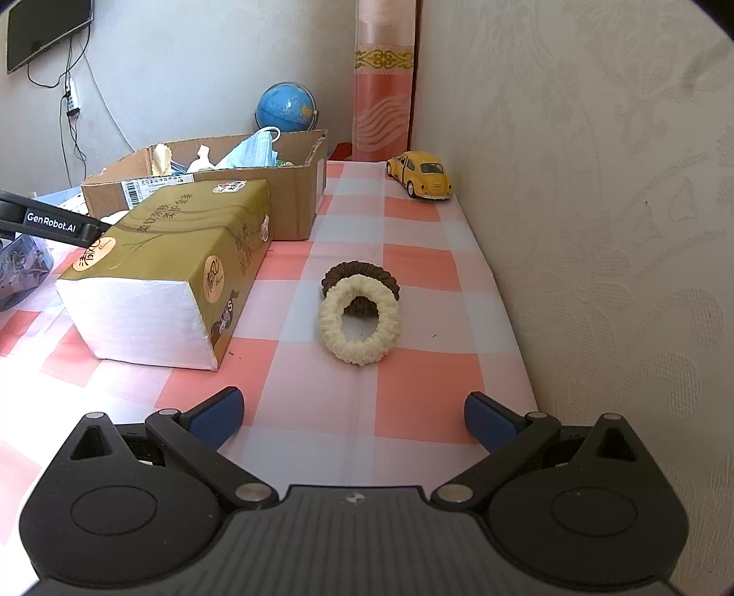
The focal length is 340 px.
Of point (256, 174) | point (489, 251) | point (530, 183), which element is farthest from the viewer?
point (489, 251)

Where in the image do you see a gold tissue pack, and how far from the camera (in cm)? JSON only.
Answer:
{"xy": [170, 271], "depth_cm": 13.5}

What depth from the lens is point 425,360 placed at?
178 millimetres

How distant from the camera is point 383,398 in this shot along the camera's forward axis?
6.25 inches

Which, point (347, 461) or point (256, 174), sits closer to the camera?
point (347, 461)

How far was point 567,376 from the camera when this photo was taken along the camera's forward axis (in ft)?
0.47

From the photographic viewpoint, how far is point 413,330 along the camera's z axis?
0.643 feet

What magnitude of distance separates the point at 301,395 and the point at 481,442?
85 millimetres

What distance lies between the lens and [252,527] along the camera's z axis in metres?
0.05

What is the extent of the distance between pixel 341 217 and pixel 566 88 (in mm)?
224

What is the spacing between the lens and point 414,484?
12.5 cm

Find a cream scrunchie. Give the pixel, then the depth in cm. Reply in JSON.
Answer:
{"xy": [360, 321], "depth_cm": 19.9}

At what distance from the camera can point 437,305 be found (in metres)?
0.21

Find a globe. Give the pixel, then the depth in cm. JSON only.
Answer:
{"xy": [285, 108], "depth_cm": 91.8}

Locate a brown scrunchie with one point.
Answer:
[356, 268]

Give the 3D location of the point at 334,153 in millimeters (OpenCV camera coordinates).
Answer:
(-79, -553, 1093)

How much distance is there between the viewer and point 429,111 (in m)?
0.55

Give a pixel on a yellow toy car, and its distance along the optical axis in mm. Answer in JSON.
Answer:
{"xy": [419, 174], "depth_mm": 348}

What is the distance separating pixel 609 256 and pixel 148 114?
1.57 m

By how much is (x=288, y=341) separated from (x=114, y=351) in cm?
10.5

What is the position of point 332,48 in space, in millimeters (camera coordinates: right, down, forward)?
(-85, -931, 937)

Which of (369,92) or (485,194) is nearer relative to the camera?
(485,194)
